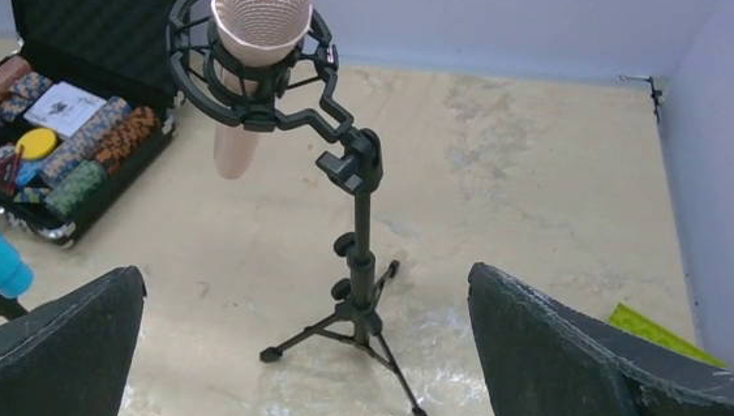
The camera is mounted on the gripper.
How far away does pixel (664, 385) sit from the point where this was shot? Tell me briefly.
0.076 meters, roughly.
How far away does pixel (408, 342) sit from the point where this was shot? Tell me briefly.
0.551 meters, roughly.
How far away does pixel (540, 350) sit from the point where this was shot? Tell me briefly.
0.106 meters, roughly.
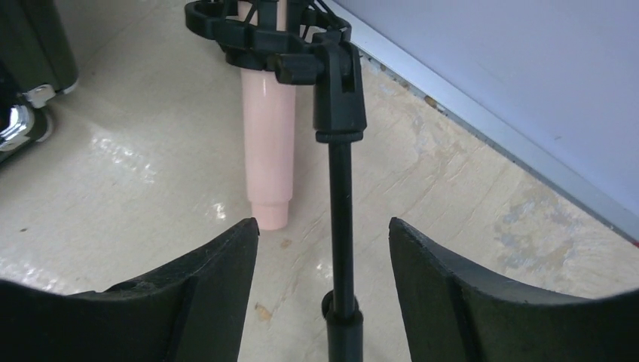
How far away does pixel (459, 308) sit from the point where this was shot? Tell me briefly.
0.072 meters, roughly.
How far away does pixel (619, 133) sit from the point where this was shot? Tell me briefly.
0.251 meters, roughly.
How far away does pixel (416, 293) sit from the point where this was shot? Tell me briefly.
0.106 meters, roughly.
